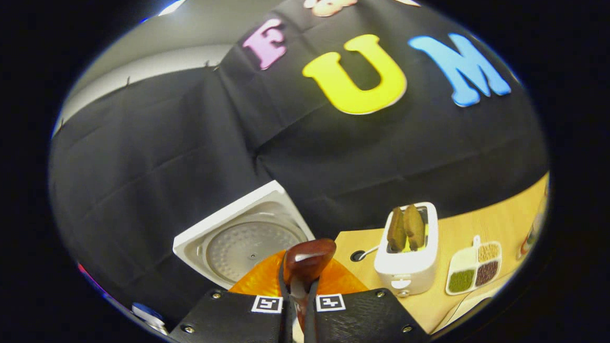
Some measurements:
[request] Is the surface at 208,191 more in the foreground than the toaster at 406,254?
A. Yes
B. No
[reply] B
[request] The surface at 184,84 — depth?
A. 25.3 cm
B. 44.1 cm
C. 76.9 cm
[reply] C
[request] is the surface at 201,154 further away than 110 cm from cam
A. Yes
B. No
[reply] B
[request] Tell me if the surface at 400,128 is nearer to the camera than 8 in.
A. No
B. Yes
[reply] A
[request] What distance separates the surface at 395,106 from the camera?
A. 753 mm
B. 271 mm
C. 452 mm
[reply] C
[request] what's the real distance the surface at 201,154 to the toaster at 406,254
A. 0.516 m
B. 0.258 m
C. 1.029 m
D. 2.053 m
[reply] C
